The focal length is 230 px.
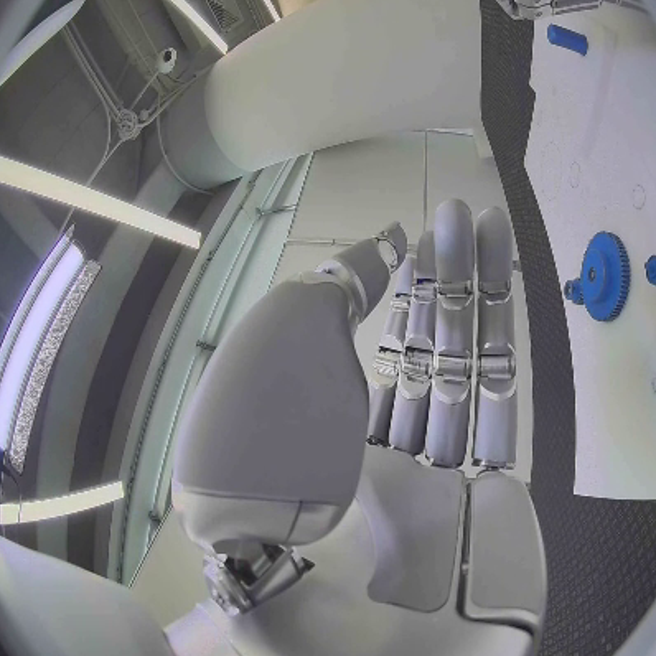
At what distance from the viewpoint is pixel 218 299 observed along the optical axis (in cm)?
163.6

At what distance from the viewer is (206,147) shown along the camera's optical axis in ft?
4.597

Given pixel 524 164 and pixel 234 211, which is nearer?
pixel 524 164

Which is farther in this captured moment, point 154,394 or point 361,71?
point 154,394

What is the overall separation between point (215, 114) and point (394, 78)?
3.897 ft

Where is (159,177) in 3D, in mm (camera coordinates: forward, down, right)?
(1400, -966, -1415)

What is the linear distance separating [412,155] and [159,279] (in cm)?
198.7

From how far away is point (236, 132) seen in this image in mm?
1304

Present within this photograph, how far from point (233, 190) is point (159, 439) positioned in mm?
1637

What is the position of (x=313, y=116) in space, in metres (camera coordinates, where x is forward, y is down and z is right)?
(1.156, -1.051, -0.106)

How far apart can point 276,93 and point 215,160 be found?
777 millimetres

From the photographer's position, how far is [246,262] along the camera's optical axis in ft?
5.559

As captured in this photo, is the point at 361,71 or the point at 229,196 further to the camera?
the point at 229,196

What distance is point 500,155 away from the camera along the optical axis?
13.37 inches

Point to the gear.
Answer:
[604, 276]

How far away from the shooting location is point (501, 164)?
0.337 meters

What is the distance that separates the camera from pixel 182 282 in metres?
1.359

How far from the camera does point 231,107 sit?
113.7 cm
